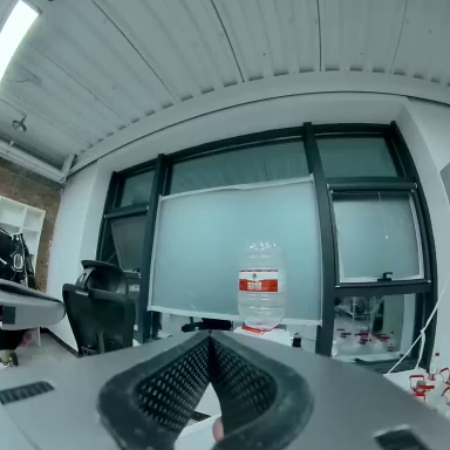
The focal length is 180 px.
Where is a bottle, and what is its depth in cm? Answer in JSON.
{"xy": [263, 284], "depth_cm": 74.5}
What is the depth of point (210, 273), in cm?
152.6
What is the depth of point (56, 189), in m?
2.23
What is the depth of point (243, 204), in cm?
154.4
